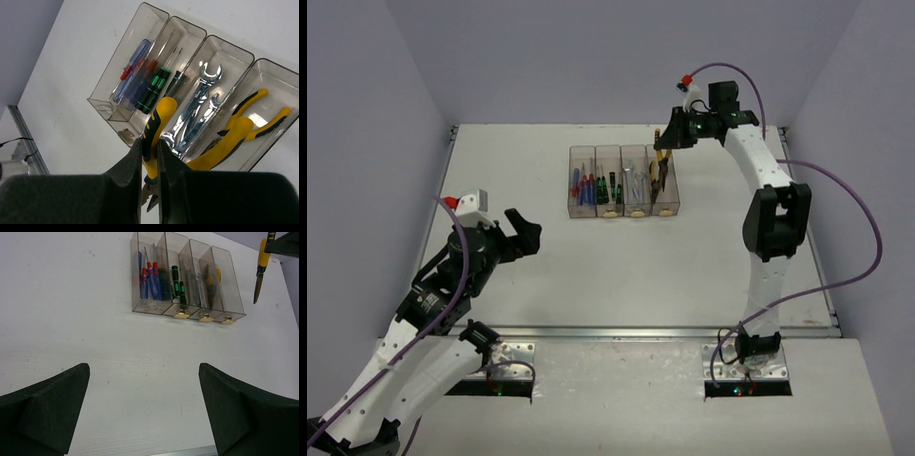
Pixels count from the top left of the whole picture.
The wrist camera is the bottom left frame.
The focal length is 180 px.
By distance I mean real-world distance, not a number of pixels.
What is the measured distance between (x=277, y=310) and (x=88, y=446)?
769mm

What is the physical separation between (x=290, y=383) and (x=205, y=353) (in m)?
0.356

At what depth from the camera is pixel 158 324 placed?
1.505 feet

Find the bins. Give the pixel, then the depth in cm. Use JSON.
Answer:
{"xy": [149, 307], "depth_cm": 42.5}

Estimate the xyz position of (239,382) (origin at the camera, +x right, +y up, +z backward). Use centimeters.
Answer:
(4.8, -2.0, -9.8)

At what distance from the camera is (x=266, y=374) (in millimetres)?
571

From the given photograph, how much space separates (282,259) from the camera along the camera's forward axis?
2.659 feet

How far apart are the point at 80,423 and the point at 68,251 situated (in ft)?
1.231

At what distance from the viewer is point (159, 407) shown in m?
0.404

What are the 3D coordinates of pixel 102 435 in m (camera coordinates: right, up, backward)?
(-0.092, -0.169, -0.345)

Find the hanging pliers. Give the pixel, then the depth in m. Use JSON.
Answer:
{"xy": [261, 269], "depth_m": 0.396}

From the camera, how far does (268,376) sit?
571 mm

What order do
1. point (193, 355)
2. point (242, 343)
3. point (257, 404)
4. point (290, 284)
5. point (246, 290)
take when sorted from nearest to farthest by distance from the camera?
point (257, 404)
point (193, 355)
point (242, 343)
point (246, 290)
point (290, 284)

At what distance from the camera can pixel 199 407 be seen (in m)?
0.444

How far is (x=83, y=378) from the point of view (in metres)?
0.138

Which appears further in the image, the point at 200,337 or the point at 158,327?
the point at 200,337

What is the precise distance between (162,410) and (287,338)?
57.5cm

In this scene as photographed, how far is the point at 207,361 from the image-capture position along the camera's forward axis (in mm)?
490

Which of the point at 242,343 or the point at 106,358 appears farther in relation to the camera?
the point at 242,343
